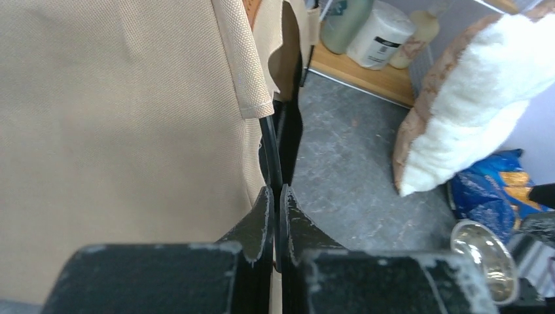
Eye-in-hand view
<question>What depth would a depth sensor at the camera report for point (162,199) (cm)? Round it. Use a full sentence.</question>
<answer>By my estimate, point (162,199) is 17 cm from the camera.</answer>
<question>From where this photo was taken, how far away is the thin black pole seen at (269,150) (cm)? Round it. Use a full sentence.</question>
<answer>The z-distance from the camera to the thin black pole seen at (269,150) is 12 cm.</answer>
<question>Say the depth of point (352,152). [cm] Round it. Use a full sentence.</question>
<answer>Point (352,152) has a depth from the camera of 53 cm.</answer>
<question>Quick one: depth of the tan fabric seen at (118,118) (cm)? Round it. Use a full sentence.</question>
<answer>From the lens, the tan fabric seen at (118,118) is about 15 cm away.</answer>
